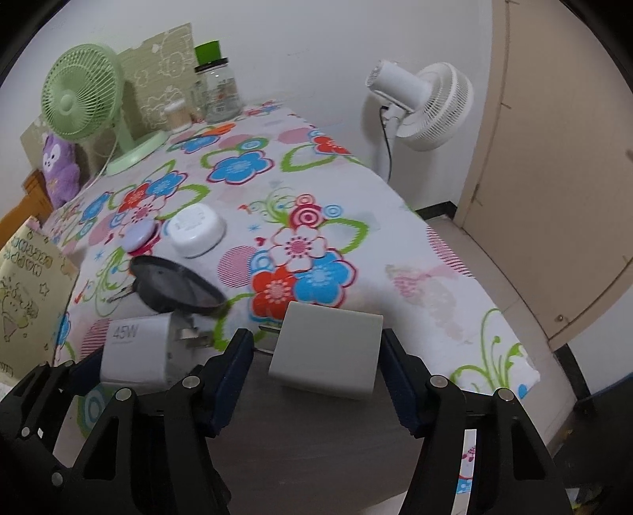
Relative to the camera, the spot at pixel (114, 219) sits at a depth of 23.9 centimeters.
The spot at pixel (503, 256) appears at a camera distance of 91.7 centimeters.
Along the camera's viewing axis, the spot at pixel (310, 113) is 59.5 centimeters out.
